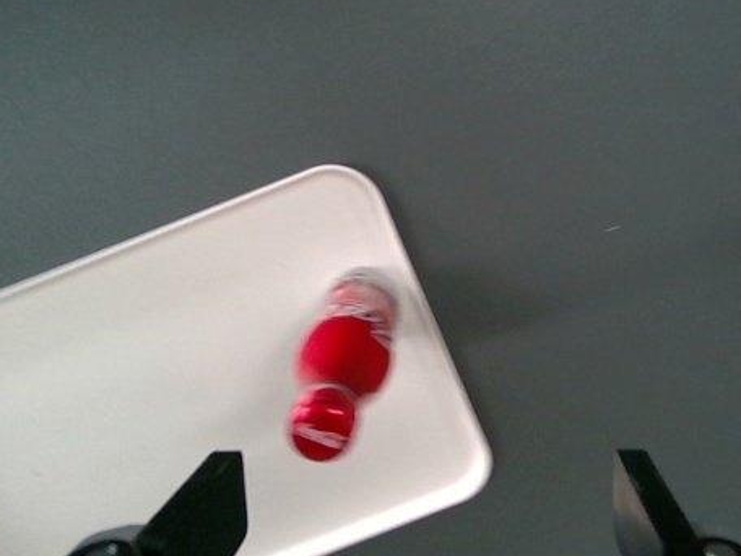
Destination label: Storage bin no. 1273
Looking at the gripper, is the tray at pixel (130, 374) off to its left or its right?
left
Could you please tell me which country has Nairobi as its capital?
Kenya
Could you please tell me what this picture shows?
A red bottle with a red cap lies on a white tray with a raised rim, on a dark grey surface, with two black gripper fingers at the bottom edge.
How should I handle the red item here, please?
Please grip it gently around the middle and avoid squeezing or shaking it.
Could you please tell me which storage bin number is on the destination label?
The label gives storage bin number 1273.
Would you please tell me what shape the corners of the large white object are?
Its visible corners are rounded.
